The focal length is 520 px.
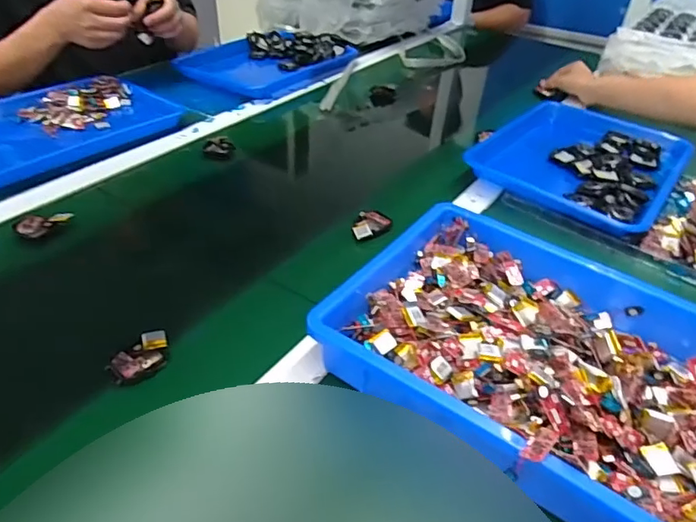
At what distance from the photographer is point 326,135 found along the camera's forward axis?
7.567 feet

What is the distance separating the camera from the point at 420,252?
544 mm

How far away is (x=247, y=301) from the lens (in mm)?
540

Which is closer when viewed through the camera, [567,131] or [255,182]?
[567,131]

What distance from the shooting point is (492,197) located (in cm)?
69.4

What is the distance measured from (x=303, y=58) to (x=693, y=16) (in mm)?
808

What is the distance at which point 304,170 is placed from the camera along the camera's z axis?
2.39 metres

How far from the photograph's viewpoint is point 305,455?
42.7 cm

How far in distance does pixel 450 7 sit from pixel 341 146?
1016mm

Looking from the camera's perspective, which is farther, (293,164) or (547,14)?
(293,164)

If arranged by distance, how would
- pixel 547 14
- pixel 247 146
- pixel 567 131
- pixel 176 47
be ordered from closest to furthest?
pixel 567 131 → pixel 176 47 → pixel 547 14 → pixel 247 146

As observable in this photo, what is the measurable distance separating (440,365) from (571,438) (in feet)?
0.36

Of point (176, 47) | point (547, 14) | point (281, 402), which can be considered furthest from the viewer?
point (547, 14)

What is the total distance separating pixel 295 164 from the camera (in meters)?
2.37

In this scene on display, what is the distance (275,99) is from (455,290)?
1.980 feet

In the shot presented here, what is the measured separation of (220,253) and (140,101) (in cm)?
152.0

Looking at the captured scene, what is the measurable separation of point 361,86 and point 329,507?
989mm

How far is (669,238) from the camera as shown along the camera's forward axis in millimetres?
611

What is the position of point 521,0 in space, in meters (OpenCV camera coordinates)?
(0.581, -0.871, 1.726)

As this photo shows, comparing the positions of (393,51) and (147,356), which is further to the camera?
(393,51)

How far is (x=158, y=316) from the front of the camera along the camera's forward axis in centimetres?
201.9

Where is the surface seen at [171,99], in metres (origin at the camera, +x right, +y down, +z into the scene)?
(-0.312, -0.287, 0.916)

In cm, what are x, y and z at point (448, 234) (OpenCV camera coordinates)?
(11.1, -3.0, 57.2)
